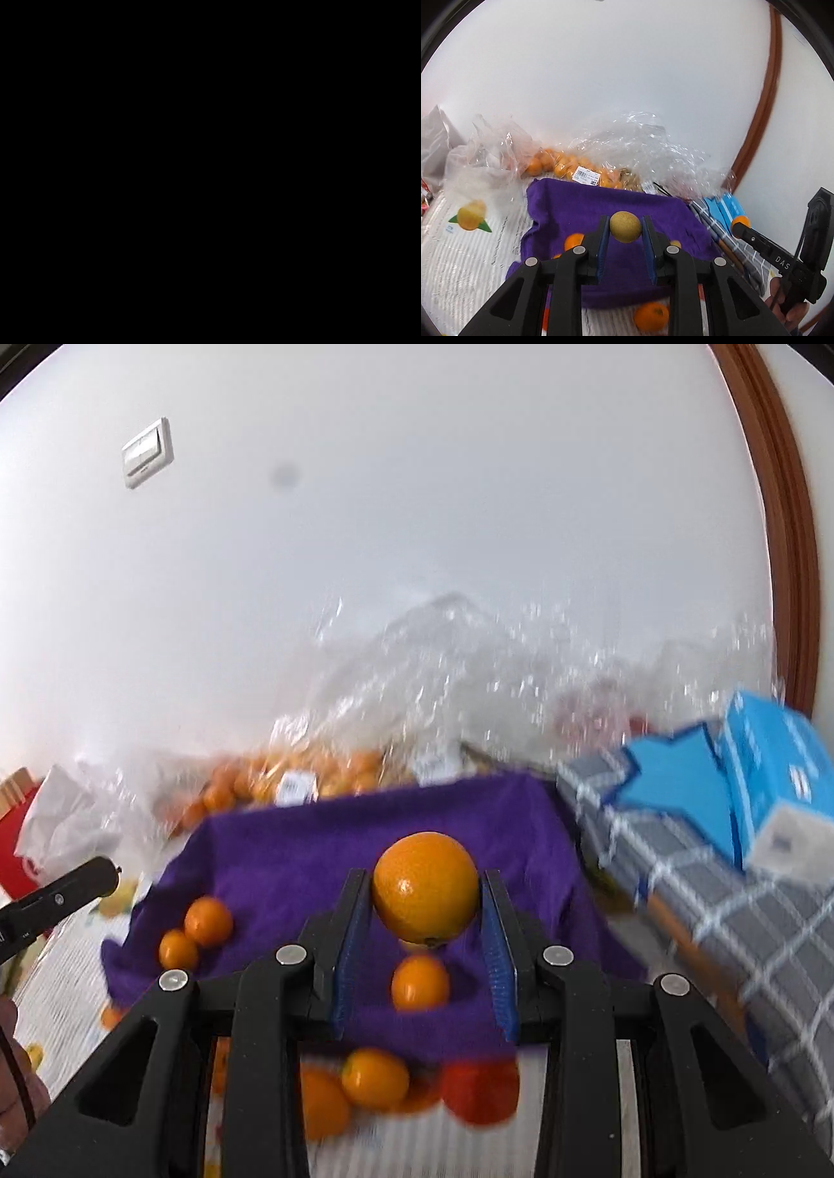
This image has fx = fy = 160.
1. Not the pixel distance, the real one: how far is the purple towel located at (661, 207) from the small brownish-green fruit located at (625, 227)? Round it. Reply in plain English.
Somewhere around 28 centimeters.
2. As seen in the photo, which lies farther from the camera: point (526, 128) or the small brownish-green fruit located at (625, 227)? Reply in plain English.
The more distant is point (526, 128).
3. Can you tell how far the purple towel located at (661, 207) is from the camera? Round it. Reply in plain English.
It's roughly 37 centimeters from the lens.
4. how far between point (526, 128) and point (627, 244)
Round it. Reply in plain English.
I get 38 centimeters.
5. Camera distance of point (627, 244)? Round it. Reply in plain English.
Point (627, 244) sits about 25 centimeters away.
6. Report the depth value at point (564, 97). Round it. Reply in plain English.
Roughly 34 centimeters.
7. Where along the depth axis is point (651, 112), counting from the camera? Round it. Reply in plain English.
42 centimeters.
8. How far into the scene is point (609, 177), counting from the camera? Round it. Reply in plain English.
That's 36 centimeters.
